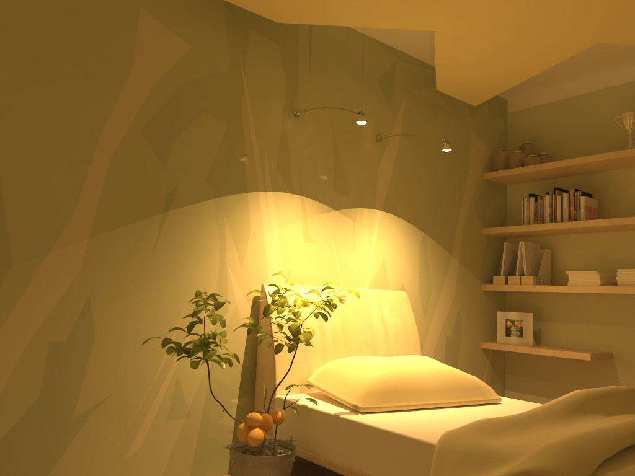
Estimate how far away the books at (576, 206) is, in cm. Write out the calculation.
Edges: (575, 188), (575, 220)
Physical span ≈ 20.9 cm
Span in the image = 220 - 188 = 32 px
Focal length ≈ 550 px
Distance from the camera = focal length · physical span / span in the image = 550 · 20.9 / 32 = 359.2 cm
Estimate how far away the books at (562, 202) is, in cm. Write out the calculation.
Edges: (561, 188), (561, 221)
Physical span ≈ 22.3 cm
Span in the image = 221 - 188 = 33 px
Distance from the camera = focal length · physical span / span in the image = 550 · 22.3 / 33 = 371.7 cm
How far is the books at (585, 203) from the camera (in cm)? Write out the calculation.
Edges: (581, 190), (581, 220)
Physical span ≈ 19.1 cm
Span in the image = 220 - 190 = 30 px
Distance from the camera = focal length · physical span / span in the image = 550 · 19.1 / 30 = 350.2 cm
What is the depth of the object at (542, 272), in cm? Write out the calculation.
Edges: (544, 249), (544, 285)
Physical span ≈ 24.6 cm
Span in the image = 285 - 249 = 36 px
Distance from the camera = focal length · physical span / span in the image = 550 · 24.6 / 36 = 375.8 cm
